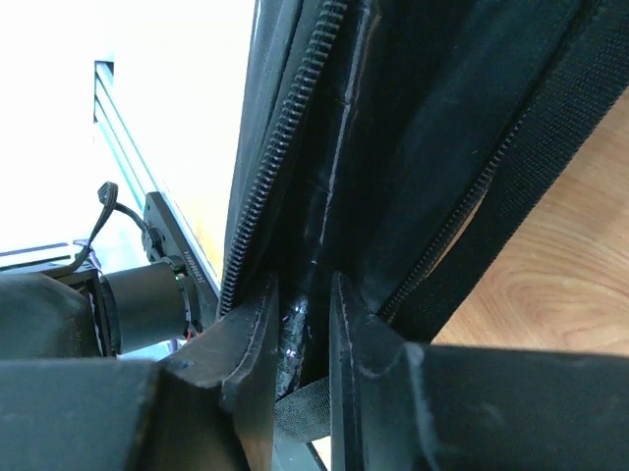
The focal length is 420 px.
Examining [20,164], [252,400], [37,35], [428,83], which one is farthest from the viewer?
[20,164]

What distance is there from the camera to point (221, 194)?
0.29 meters

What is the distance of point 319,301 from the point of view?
0.13 meters

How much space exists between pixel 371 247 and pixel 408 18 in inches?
2.69

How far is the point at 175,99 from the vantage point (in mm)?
321

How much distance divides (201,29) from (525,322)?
0.829ft

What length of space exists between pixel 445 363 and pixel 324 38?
81 millimetres

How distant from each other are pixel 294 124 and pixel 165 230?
0.937 feet

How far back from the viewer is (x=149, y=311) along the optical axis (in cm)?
30.6

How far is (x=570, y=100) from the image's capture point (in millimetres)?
106

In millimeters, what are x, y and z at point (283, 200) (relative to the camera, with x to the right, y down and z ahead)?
(-9, -10, 124)

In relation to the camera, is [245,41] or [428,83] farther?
[245,41]

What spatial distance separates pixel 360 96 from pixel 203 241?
238 mm

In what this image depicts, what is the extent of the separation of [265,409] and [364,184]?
0.243 ft

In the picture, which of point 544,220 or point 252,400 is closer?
point 252,400

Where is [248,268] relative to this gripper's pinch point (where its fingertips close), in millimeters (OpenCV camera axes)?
(-9, -8, -32)

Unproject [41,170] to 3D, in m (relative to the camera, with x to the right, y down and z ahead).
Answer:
(-0.355, -0.085, 0.535)

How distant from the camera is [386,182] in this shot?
133 mm

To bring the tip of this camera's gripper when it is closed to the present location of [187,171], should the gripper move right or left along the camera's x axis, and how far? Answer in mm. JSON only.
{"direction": "left", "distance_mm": 90}

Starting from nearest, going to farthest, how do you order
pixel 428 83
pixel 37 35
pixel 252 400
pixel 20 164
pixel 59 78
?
pixel 252 400
pixel 428 83
pixel 37 35
pixel 59 78
pixel 20 164

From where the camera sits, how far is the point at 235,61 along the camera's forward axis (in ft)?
0.80

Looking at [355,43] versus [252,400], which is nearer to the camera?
[252,400]

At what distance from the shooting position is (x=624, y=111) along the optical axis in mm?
106

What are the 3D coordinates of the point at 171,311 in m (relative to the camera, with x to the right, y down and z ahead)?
(-0.108, 0.058, 0.316)

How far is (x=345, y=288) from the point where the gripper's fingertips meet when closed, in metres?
0.03

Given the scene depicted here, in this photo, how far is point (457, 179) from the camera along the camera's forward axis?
0.13 meters

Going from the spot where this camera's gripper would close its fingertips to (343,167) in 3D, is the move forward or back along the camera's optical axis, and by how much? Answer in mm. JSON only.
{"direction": "back", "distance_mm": 26}
